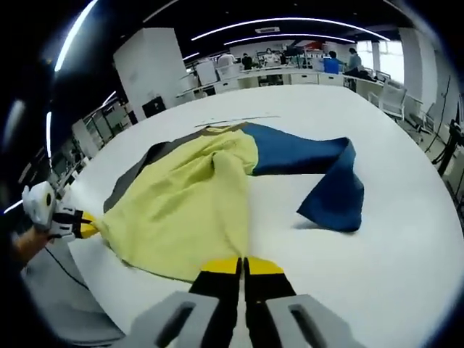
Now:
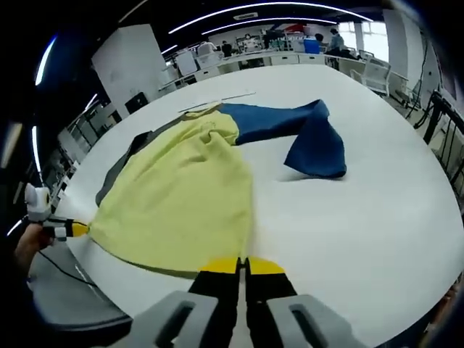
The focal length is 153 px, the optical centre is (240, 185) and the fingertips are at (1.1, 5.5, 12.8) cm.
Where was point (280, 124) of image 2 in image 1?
[305, 160]
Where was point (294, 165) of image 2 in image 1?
[308, 214]
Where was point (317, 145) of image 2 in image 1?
[337, 193]
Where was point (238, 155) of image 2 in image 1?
[252, 187]
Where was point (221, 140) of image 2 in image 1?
[238, 166]
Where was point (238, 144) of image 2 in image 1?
[255, 175]
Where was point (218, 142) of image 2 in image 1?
[235, 167]
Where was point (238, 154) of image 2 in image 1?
[252, 186]
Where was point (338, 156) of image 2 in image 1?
[355, 207]
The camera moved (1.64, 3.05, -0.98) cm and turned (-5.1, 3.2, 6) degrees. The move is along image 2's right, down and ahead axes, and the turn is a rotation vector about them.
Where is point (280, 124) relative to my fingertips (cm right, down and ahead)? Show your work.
In image 1: (305, 160)
Lens distortion: too large to triangulate
Estimated depth ≈ 23.8 cm
Right of the camera ≈ 6.9 cm
Down from the camera ≈ -10.4 cm
From the fingertips = (right, down, depth) − fingertips = (6.9, -10.4, 23.8) − (1.1, 5.5, 12.8) = (5.8, -15.9, 11.0) cm
Between the fingers? no
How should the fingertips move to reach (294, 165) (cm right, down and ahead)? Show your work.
In image 1: (308, 214)
Lens distortion: too large to triangulate
Estimated depth ≈ 17.5 cm
Right of the camera ≈ 6.6 cm
Down from the camera ≈ -2.4 cm
From the fingertips = (right, down, depth) − fingertips = (6.6, -2.4, 17.5) − (1.1, 5.5, 12.8) = (5.5, -7.9, 4.7) cm
Between the fingers? no
